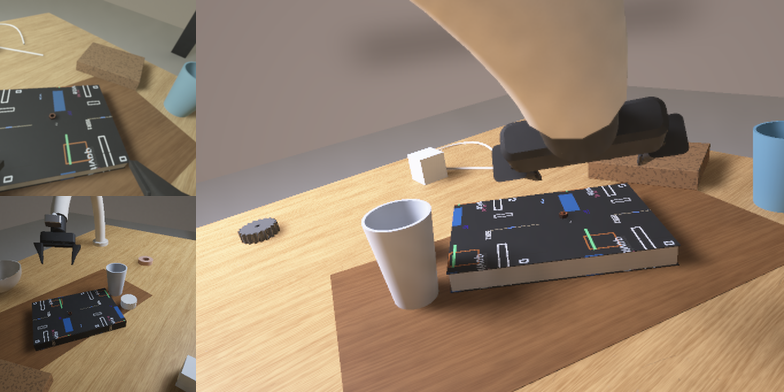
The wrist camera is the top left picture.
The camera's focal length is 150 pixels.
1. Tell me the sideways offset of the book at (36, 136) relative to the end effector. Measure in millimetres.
Left 58 mm.
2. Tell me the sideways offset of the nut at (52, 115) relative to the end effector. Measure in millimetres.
Left 40 mm.
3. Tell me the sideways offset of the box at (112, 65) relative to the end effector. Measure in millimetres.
Right 85 mm.
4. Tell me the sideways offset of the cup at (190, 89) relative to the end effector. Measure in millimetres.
Right 204 mm.
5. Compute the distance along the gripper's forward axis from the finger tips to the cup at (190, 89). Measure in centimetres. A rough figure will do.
17 cm.
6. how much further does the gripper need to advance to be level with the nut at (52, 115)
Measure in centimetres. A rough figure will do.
15 cm.
